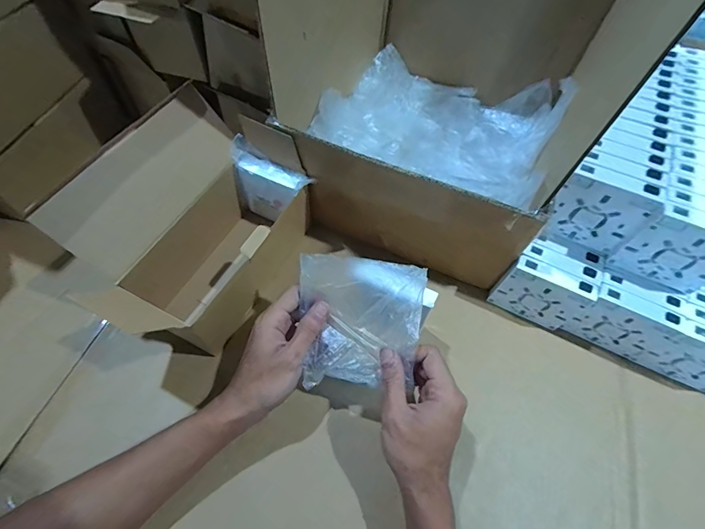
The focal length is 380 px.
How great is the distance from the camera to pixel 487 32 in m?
0.52

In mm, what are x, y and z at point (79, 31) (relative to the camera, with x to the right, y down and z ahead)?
(-343, -292, 467)

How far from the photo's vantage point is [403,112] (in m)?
0.49

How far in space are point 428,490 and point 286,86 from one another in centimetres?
40.7

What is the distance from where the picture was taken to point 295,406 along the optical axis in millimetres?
401

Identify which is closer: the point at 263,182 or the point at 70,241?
the point at 70,241

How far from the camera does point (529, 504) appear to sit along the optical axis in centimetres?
38.2

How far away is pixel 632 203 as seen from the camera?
0.37 metres

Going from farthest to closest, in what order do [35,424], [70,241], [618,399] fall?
[618,399]
[35,424]
[70,241]

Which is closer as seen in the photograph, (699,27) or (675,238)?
(675,238)

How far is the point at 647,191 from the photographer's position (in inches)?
14.10

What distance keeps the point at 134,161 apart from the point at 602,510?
0.58 m

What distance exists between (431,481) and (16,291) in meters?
0.50

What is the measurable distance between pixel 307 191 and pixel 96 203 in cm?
21.7

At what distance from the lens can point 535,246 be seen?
424mm

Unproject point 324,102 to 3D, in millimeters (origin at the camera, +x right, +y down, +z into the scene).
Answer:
(-36, -203, 471)

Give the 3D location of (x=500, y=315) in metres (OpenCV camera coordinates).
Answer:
(0.187, 0.065, 0.482)

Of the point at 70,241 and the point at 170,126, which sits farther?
the point at 170,126

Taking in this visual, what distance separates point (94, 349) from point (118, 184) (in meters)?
0.19

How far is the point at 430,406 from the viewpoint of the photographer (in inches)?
12.52

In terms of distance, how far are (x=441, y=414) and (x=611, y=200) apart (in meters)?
0.27

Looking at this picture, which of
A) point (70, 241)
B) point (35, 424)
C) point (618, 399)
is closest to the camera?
point (70, 241)

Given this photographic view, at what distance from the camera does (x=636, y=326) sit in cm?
40.9
